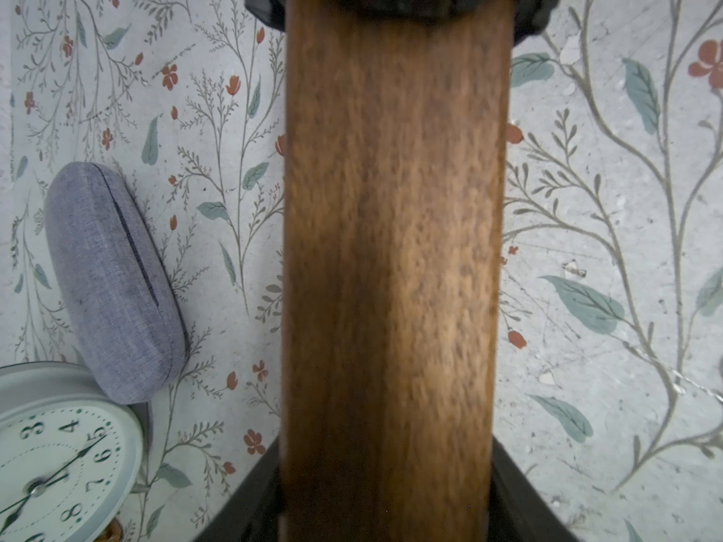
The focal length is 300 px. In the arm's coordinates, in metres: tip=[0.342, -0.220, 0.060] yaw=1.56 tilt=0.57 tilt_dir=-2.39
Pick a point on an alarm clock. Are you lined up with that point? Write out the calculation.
Alarm clock: at (60, 441)
Going straight down, the gripper lands at: (435, 375)
Error right in the picture ≈ -0.201 m
Error up in the picture ≈ -0.047 m
Picture right, in the arm's axes = (cos(yaw), sin(yaw)) = (cos(1.56), sin(1.56)) = (0.011, 1.000)
Picture up, in the arm's axes = (-sin(yaw), cos(yaw)) = (-1.000, 0.011)
Move = error right · picture right + error up · picture up = -0.201 · (0.011, 1.000) + (-0.047) · (-1.000, 0.011) = (0.045, -0.202) m
Target = tip + move = (0.342, -0.220) + (0.045, -0.202) = (0.387, -0.422) m
Distance to move = √(0.045² + (-0.202)²) = 0.207 m
Lined up (within 0.02 m)? 0.207 ≥ 0.02, so no
